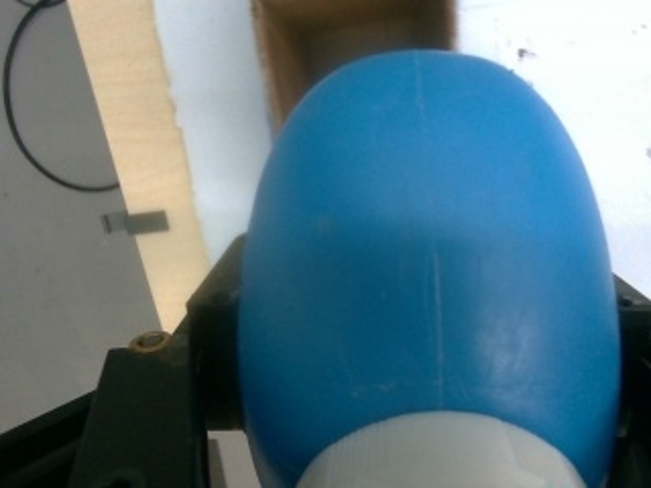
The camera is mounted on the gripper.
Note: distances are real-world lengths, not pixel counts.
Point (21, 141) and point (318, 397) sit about 134.9cm from each other.
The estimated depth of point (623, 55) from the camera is 34.9cm.
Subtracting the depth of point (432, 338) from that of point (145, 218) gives 40.0cm.
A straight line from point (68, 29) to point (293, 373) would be 125.7cm long.
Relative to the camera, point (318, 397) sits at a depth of 6.4cm.
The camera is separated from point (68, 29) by 105.2cm.
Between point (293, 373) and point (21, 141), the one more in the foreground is point (293, 373).
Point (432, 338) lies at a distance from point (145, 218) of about 44.8cm.
